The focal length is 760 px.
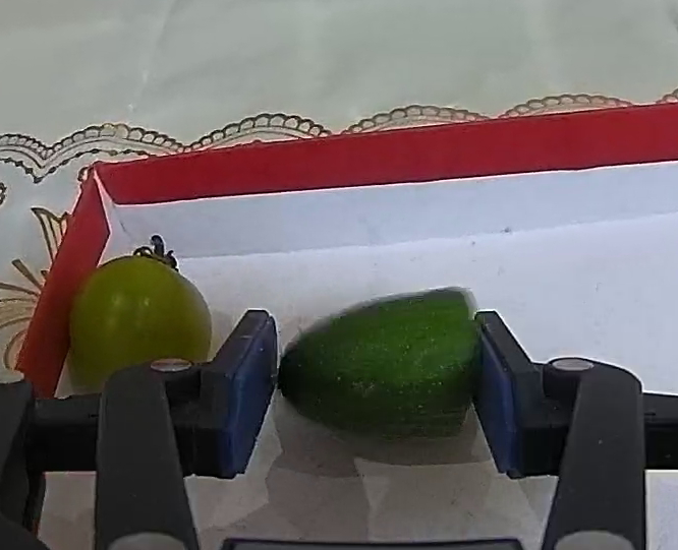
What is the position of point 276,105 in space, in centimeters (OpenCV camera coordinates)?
(-2.2, -5.9, 26.1)

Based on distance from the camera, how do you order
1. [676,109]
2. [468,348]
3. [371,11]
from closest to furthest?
[468,348]
[676,109]
[371,11]

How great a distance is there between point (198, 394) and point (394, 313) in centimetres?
4.8

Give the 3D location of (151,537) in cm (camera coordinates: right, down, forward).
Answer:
(-1.8, 2.6, 6.9)

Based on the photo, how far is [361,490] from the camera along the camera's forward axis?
162mm

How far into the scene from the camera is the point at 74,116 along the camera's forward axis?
0.271 m

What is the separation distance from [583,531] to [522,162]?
139mm

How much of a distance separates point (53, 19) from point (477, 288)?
0.801 feet

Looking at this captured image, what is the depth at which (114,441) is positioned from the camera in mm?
84

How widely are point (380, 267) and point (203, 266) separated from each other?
4.9 centimetres

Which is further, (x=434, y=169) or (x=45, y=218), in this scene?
(x=45, y=218)

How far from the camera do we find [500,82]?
254 millimetres

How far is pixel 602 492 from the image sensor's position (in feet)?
0.239

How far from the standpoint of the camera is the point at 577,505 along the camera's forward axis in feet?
0.234

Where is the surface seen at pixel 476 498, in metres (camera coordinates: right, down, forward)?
(0.029, 0.049, 0.157)

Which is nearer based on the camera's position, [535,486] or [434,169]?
[535,486]

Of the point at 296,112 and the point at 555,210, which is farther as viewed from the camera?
the point at 296,112

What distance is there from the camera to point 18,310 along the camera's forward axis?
0.212 metres

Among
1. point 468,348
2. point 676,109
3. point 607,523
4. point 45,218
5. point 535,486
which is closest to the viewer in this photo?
point 607,523

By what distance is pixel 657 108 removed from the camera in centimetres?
18.4

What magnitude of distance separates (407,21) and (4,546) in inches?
10.22

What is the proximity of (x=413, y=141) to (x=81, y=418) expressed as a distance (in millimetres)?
122

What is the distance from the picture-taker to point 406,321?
0.139 m
